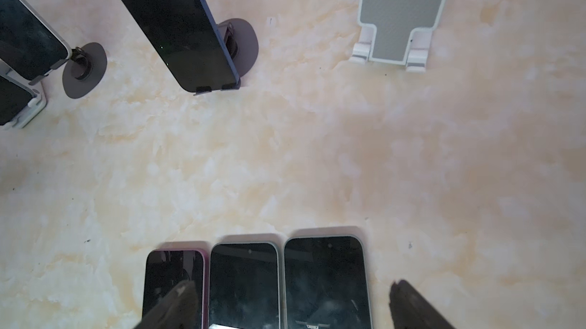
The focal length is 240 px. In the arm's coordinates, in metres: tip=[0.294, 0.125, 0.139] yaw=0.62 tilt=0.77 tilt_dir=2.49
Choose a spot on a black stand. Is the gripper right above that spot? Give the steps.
Black stand: at (85, 66)
Spot straight below the gripper: (327, 257)
Gap right in the image ≈ -0.344 m
Gap up in the image ≈ 0.239 m
Image right, in the arm's axes = (cos(yaw), sin(yaw)) = (cos(0.62), sin(0.62)) = (0.814, 0.581)
Image up, in the arm's axes = (-sin(yaw), cos(yaw)) = (-0.581, 0.814)
Move = gap right · image right + gap up · image up = -0.344 · (0.814, 0.581) + 0.239 · (-0.581, 0.814) = (-0.419, -0.005) m
New position = tip + move = (0.294, 0.125) + (-0.419, -0.005) = (-0.125, 0.120) m
Length of the move = √((-0.419)² + (-0.005)²) = 0.419 m
Lined up (within 0.02 m)? 0.419 ≥ 0.02, so no
